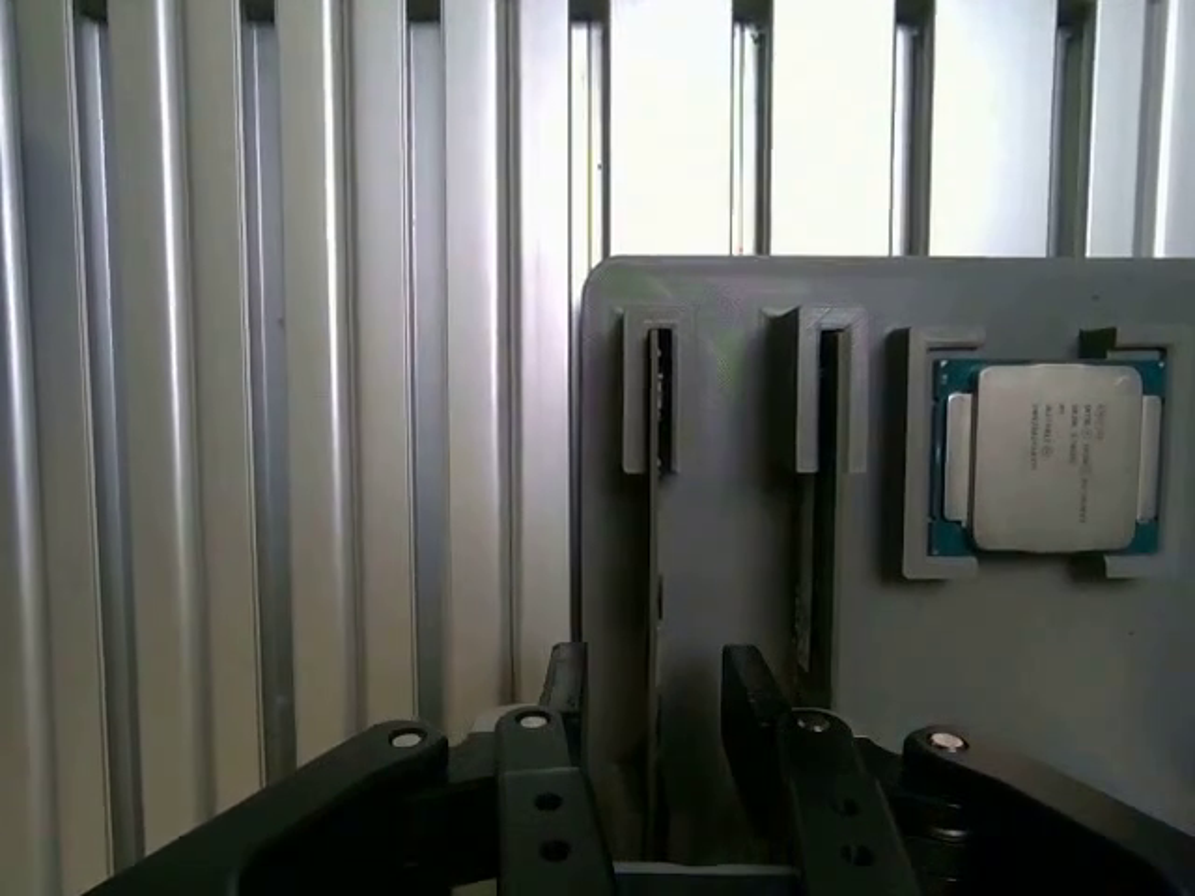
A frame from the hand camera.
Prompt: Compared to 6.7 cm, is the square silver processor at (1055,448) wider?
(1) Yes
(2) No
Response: (2) No

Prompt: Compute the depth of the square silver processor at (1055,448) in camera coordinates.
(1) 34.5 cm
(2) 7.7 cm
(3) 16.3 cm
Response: (3) 16.3 cm

